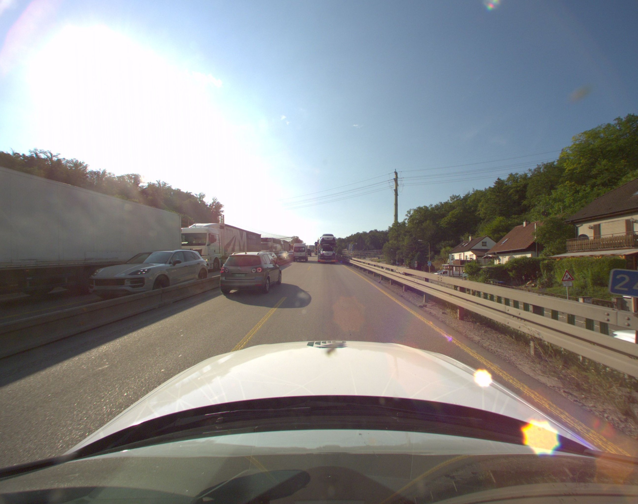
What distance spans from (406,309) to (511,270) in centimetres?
2846

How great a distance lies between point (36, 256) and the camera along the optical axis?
291 inches

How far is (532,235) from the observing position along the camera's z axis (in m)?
32.0

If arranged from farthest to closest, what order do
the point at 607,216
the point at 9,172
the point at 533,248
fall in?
the point at 533,248 → the point at 607,216 → the point at 9,172

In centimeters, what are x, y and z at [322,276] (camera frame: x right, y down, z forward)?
(-9, 162, 1494)

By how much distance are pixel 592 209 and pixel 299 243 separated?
30773 millimetres

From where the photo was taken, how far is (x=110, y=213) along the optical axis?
10079 millimetres

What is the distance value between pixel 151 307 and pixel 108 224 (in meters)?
6.13

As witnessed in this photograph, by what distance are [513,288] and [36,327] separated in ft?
26.5

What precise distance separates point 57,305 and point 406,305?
10.4 metres

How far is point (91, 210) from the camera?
9.23 m

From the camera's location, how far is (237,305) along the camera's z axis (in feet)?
22.8

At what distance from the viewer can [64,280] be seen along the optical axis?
8780 mm

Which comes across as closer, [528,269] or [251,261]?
[251,261]

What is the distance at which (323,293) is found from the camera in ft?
29.1

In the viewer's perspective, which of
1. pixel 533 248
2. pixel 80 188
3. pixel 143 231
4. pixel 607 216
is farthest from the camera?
pixel 533 248

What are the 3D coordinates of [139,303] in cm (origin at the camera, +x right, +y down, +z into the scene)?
(-473, 135, 614)

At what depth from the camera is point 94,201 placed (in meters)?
9.37

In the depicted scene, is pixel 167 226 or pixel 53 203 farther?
pixel 167 226

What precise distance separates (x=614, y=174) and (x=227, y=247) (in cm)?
7608

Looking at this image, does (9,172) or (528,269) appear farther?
(528,269)

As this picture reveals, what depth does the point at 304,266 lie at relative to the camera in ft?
82.2

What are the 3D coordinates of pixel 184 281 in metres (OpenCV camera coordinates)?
(-5.75, 1.28, 9.91)
